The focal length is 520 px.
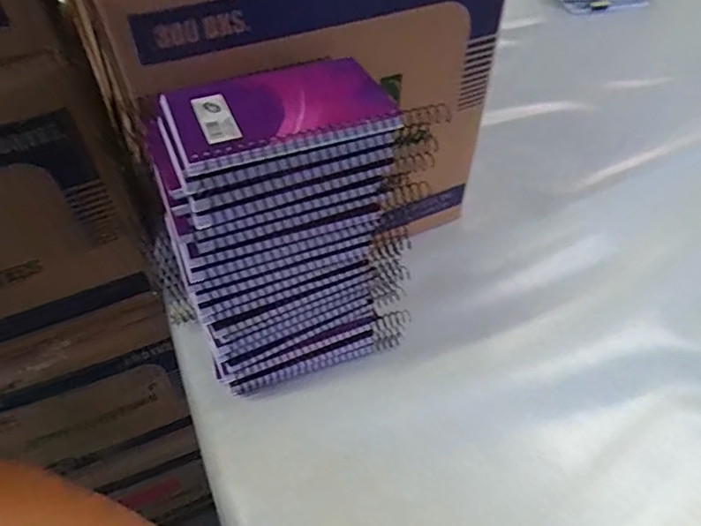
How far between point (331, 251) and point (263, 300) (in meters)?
0.06

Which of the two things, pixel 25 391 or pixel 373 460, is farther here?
pixel 25 391

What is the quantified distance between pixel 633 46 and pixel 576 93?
14.4 centimetres

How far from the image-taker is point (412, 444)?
1.333ft

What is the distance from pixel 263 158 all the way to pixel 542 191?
20.07 inches

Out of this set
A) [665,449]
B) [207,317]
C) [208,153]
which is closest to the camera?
[208,153]

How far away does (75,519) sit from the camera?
28.0 centimetres

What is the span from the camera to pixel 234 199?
30.3 cm

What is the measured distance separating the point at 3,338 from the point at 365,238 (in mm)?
441

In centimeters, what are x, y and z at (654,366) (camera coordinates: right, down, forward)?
(27.0, 9.2, 46.5)

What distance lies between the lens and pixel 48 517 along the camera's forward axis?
0.28 m

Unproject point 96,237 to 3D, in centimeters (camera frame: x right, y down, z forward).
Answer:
(-26.0, -2.6, 53.5)

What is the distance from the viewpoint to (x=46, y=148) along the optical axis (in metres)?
0.44

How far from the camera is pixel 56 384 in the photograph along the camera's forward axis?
628 mm

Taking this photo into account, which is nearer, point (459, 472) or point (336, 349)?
point (459, 472)

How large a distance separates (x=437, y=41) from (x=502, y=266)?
0.799 ft

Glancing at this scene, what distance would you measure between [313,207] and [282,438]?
0.634 ft

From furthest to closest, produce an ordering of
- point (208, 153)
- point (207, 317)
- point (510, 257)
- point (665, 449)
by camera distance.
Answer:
point (510, 257)
point (665, 449)
point (207, 317)
point (208, 153)

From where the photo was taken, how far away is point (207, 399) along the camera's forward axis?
0.43 metres

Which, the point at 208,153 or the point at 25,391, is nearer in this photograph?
the point at 208,153

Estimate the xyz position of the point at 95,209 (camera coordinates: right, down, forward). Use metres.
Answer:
(-0.249, -0.052, 0.511)

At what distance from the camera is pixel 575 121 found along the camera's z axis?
0.82 meters

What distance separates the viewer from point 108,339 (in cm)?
61.9
